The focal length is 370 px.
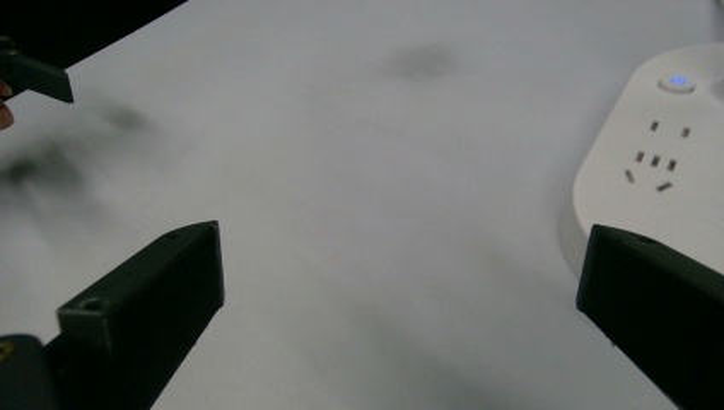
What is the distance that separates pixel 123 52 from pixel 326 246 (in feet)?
1.457

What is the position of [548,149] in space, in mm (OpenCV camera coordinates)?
(116, -34, 229)

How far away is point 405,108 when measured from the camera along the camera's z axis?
283 mm

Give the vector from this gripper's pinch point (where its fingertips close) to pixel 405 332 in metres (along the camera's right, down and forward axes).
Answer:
(0.013, 0.056, 0.069)

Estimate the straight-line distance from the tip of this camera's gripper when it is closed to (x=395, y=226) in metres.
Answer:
0.108

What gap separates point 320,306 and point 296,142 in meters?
0.138

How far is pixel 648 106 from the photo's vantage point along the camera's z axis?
0.641 ft

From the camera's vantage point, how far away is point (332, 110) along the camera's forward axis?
30.2cm

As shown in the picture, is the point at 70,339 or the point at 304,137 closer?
the point at 70,339

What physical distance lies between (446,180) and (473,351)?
0.340ft

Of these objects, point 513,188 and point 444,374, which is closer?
point 444,374

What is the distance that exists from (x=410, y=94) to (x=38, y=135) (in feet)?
1.284

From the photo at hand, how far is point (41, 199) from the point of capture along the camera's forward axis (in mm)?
317

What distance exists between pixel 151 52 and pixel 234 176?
0.297 metres

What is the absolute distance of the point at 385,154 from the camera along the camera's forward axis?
258mm

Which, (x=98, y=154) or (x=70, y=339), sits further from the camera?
(x=98, y=154)

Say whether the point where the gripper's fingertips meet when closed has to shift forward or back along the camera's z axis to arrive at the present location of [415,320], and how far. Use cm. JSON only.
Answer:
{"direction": "forward", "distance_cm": 7.1}

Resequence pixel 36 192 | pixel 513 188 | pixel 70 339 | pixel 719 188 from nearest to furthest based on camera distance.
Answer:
1. pixel 70 339
2. pixel 719 188
3. pixel 513 188
4. pixel 36 192

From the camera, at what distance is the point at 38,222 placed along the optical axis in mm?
297

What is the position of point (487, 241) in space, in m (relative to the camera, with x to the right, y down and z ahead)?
(0.068, 0.020, 0.201)

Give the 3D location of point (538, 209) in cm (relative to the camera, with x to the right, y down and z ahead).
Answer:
(9.8, 0.3, 20.5)

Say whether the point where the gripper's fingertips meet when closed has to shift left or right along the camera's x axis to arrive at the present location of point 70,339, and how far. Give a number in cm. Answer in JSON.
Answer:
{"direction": "left", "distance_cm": 5.3}

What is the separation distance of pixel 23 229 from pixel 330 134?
260mm

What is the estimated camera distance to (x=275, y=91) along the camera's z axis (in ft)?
1.110

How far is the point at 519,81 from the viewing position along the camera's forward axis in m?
0.274

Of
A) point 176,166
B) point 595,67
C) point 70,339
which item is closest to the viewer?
point 70,339

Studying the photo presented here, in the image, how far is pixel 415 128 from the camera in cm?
26.7
